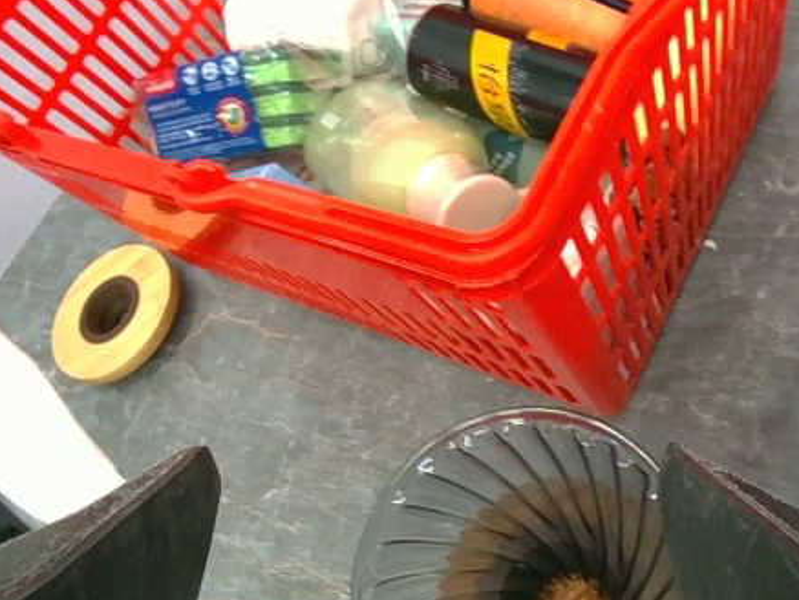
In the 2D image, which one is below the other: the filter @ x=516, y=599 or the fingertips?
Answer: the filter @ x=516, y=599
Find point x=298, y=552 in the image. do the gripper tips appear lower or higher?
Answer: higher
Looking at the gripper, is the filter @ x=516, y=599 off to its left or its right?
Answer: right
